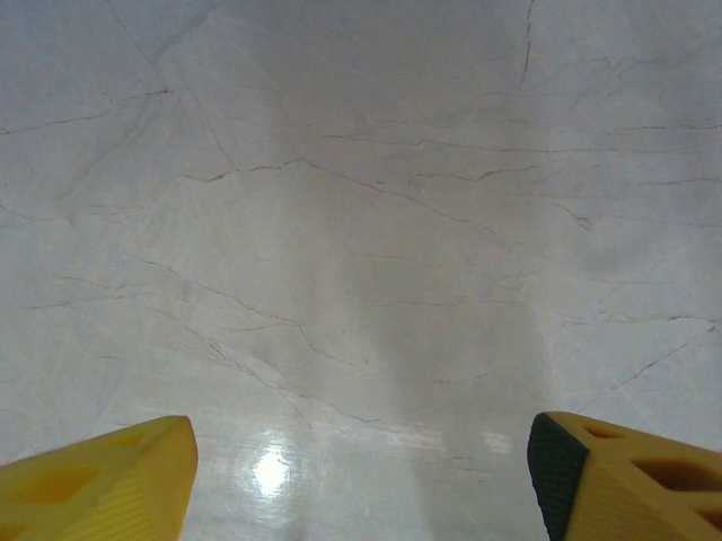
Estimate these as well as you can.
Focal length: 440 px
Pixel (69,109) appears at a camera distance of 24.2 centimeters.
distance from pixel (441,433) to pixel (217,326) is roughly 13.2 centimeters
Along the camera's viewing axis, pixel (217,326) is 24.0 centimeters out.
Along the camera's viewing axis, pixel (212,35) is 23.0 centimeters out.
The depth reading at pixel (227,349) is 24.1 centimeters.
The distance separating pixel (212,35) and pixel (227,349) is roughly 16.7 centimeters.
